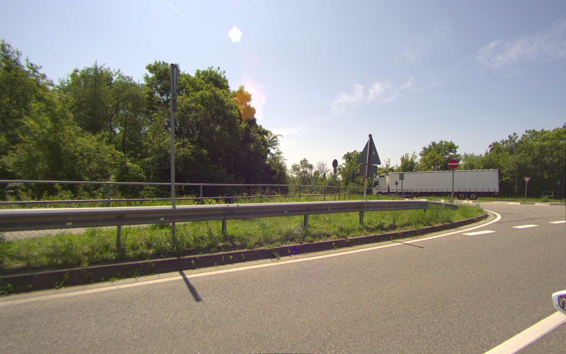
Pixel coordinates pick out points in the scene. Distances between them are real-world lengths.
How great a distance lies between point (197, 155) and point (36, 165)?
8543 millimetres

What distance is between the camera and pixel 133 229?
6.48m

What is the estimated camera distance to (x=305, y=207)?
699 cm

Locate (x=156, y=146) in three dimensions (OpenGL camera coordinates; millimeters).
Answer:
(-7898, 1943, -17888)

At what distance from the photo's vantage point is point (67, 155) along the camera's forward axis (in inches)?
568

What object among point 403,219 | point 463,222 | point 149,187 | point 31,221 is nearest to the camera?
point 31,221

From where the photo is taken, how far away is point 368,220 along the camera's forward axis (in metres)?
8.55

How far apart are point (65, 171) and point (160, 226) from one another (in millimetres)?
11406

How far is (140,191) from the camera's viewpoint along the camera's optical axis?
16.0 metres

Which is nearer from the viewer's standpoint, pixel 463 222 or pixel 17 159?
pixel 463 222

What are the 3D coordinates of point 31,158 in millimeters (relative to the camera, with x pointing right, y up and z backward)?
(-11003, 863, -12590)

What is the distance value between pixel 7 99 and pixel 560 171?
64.1 metres

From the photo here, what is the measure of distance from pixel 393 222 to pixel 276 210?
4.21 meters

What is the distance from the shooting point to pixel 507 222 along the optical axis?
10446 mm

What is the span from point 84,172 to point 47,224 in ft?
46.6

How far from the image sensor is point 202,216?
18.2 ft

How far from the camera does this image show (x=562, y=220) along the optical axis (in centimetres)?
1117

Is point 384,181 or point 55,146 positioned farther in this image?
point 384,181

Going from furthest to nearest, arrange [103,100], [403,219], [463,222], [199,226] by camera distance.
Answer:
[103,100], [463,222], [403,219], [199,226]

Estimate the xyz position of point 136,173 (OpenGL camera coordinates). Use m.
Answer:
(-8.86, 0.29, -17.26)

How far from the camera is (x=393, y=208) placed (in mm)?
9712

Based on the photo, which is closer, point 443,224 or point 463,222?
point 443,224

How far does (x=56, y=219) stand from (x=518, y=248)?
8920 millimetres
